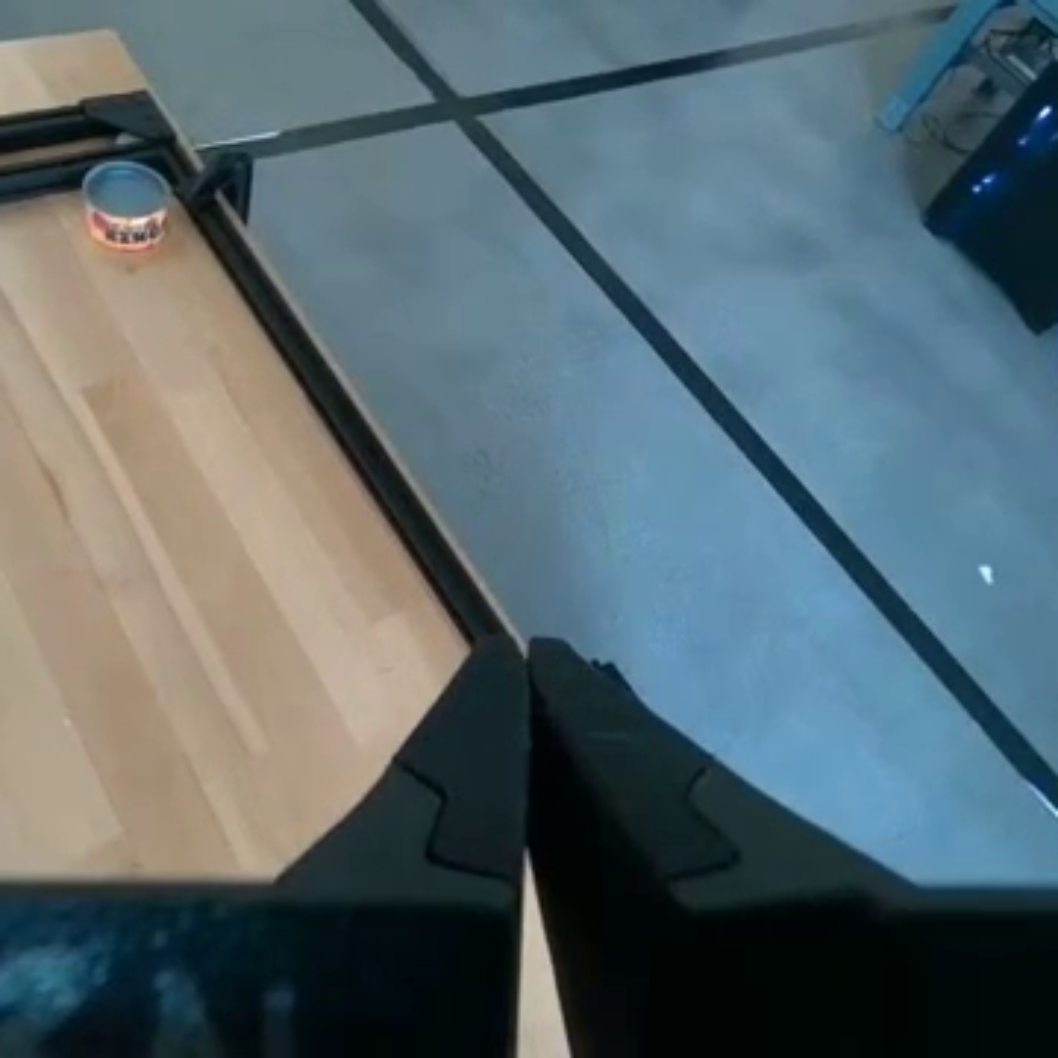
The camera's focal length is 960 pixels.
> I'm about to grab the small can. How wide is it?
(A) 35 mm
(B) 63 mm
B
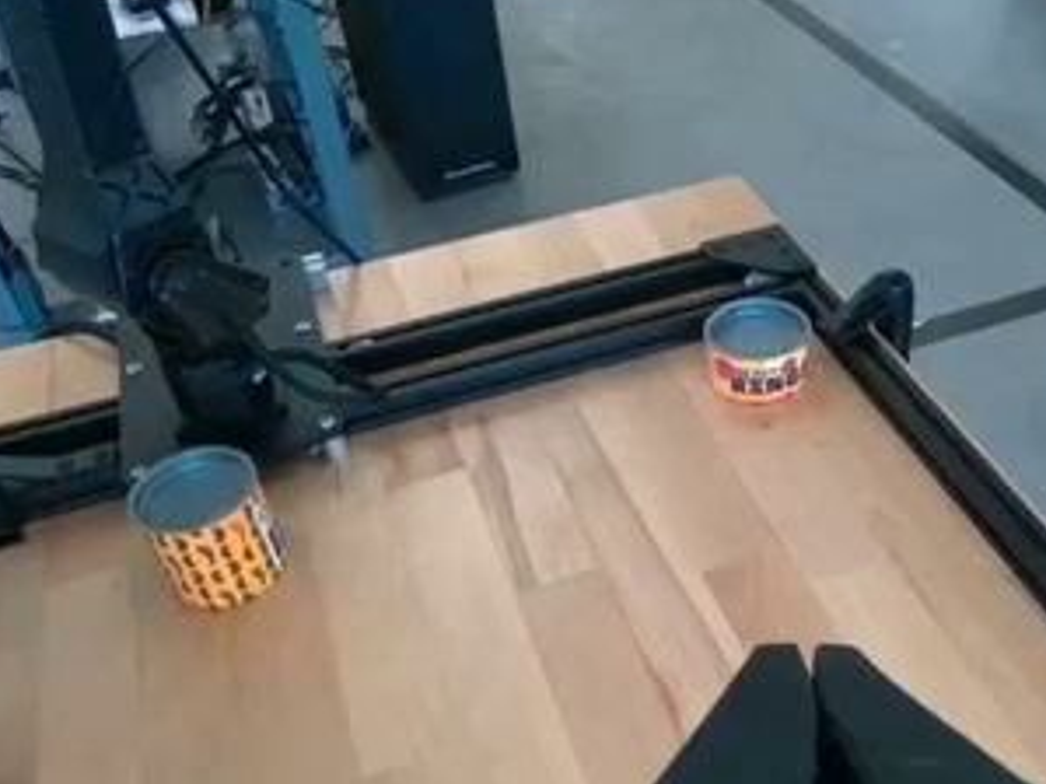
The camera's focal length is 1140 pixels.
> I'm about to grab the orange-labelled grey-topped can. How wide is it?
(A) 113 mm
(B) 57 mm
B
